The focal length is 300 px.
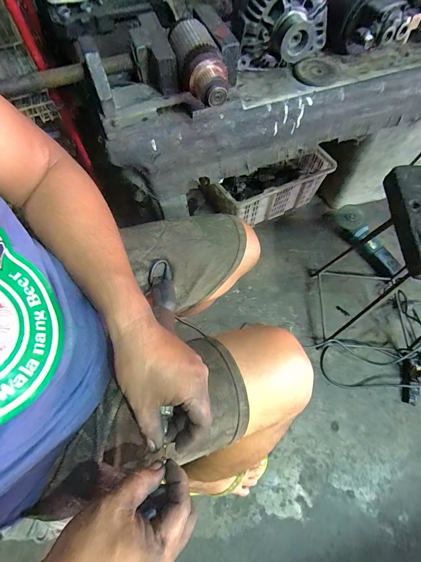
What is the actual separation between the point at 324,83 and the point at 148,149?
1.222 feet

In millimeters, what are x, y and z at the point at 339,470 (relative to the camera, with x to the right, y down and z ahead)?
(333, 491, 766)

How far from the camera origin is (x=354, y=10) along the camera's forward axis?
21.84 inches

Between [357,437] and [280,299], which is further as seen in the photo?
[280,299]

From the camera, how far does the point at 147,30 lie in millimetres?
488

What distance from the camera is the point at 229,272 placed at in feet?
1.662

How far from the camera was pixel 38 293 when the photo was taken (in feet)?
0.995

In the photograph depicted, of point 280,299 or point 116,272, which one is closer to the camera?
point 116,272

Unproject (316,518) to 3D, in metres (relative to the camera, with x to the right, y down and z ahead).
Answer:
(0.259, 0.579, 0.720)

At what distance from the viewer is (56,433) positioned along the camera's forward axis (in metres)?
0.311

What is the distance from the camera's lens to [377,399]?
829 millimetres

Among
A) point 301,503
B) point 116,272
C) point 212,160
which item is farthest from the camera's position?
point 301,503

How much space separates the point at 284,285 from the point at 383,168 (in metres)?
0.501

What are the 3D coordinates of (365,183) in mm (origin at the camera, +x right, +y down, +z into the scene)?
(545, -342, 1040)

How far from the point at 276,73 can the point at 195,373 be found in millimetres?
618

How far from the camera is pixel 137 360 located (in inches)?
11.72

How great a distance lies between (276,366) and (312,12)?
609 mm

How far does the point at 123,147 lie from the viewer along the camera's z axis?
51.8cm

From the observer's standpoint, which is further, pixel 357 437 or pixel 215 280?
pixel 357 437

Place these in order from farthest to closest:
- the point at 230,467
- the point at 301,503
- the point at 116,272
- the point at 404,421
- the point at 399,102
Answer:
1. the point at 404,421
2. the point at 301,503
3. the point at 399,102
4. the point at 230,467
5. the point at 116,272

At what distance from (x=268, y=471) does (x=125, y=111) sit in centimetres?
88.8

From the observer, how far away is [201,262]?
49.1cm

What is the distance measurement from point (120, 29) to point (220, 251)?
1.749 feet
